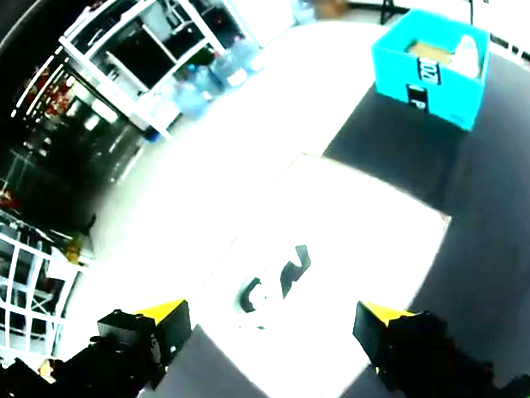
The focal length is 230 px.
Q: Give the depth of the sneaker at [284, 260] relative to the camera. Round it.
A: About 14 in from the camera.
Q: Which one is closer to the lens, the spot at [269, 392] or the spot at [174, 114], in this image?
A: The spot at [269, 392] is in front.
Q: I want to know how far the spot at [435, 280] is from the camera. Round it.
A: 12 in.
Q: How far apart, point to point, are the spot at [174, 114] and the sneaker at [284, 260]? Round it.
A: About 98 in, straight-line.
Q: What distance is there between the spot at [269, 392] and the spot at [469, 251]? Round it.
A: Somewhere around 17 in.
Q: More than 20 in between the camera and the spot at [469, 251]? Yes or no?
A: No
